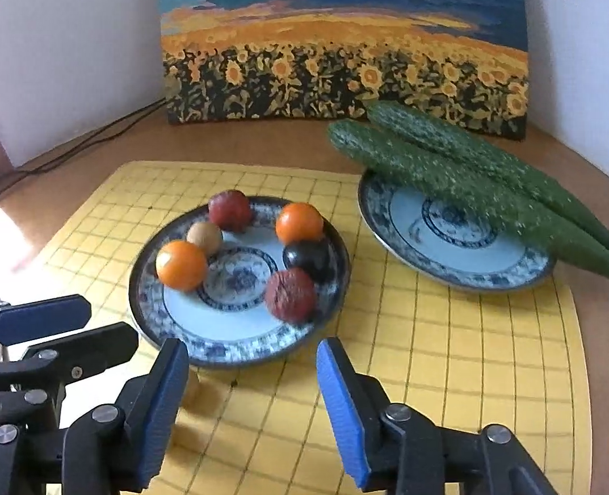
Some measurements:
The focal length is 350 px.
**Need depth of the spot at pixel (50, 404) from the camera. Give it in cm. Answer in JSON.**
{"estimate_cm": 7.1}

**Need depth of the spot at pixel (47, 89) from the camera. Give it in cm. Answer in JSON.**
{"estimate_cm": 39.3}

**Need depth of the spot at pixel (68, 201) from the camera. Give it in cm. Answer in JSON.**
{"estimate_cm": 32.9}

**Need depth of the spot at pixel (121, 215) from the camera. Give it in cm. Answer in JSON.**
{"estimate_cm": 29.7}

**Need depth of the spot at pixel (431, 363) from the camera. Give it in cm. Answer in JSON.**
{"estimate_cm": 18.8}

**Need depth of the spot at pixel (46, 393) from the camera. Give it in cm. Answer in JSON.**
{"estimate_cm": 7.3}

